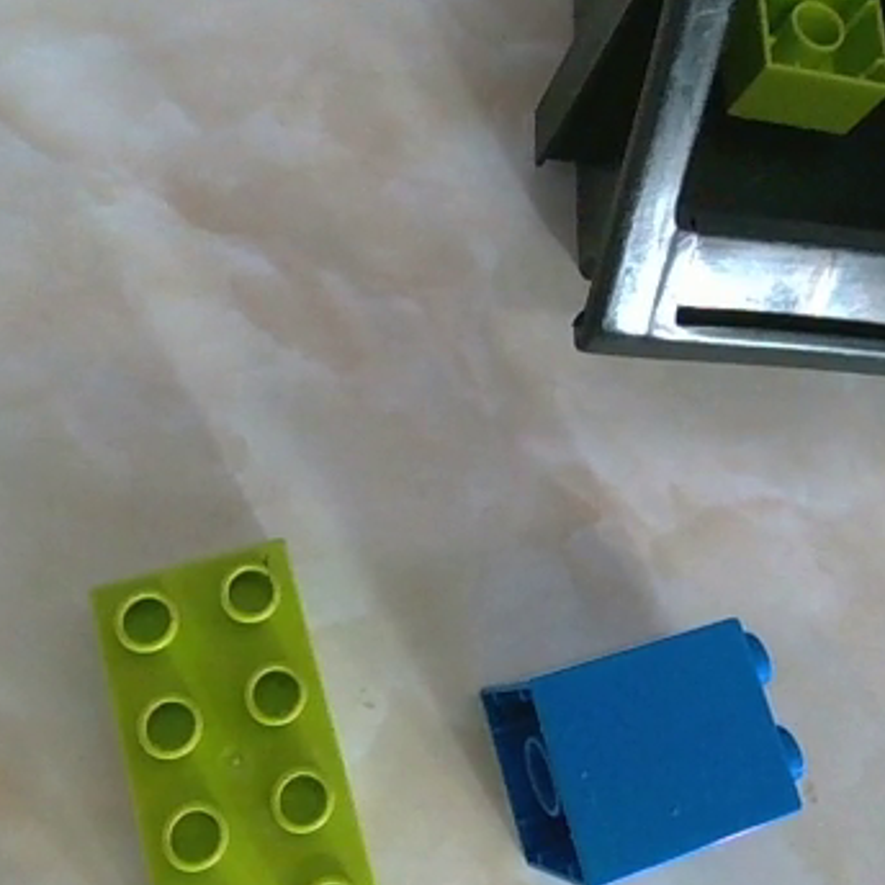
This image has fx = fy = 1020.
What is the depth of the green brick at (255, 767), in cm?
14.5
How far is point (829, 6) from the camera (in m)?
0.23
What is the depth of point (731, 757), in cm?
16.0
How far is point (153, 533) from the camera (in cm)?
18.0
